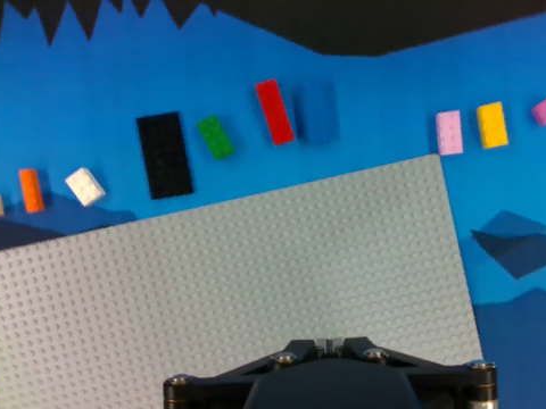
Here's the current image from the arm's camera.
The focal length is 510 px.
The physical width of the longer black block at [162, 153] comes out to 3.4 centimeters.
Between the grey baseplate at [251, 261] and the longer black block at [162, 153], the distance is 11.0 centimeters.
